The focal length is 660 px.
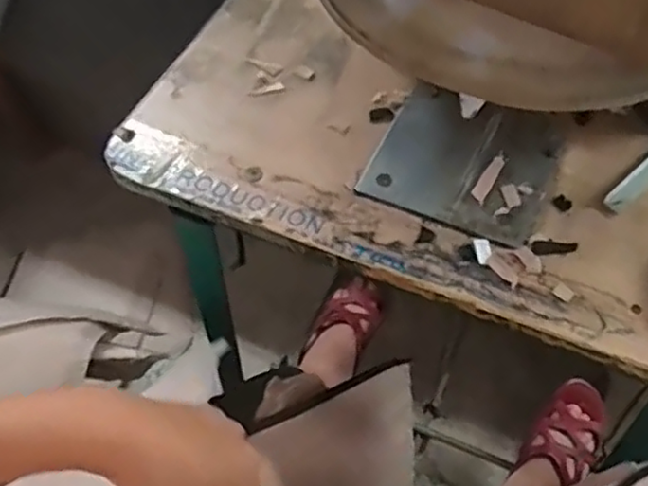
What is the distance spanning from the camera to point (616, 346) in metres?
0.383

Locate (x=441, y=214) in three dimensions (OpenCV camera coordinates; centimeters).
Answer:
(7.9, -1.9, 44.1)

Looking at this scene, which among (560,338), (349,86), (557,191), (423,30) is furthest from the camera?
(349,86)

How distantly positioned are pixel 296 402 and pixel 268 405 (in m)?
0.027

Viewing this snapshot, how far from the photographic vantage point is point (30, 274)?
1.252m

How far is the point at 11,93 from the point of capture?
1242 millimetres

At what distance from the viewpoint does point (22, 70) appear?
1223 mm

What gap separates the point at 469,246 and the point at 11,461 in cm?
28.2

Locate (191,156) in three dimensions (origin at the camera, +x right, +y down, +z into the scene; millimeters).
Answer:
(-88, -58, 472)

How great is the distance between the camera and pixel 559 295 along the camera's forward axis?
40.4cm

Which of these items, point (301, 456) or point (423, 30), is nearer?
point (423, 30)

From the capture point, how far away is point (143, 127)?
1.607 ft

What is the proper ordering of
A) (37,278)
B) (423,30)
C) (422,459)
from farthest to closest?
1. (37,278)
2. (422,459)
3. (423,30)

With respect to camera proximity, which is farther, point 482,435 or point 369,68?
point 482,435

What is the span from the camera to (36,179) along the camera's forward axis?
1.341 m

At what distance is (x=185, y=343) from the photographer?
1.210m

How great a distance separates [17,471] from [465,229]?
0.945 ft

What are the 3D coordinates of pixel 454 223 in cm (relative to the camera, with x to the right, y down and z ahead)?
(8.8, -1.3, 43.8)

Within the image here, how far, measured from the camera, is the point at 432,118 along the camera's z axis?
488 mm

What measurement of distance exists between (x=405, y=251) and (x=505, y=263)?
0.215ft

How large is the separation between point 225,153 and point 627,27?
0.302 metres

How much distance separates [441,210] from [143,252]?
36.99 inches

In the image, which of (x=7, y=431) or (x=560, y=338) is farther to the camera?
(x=560, y=338)
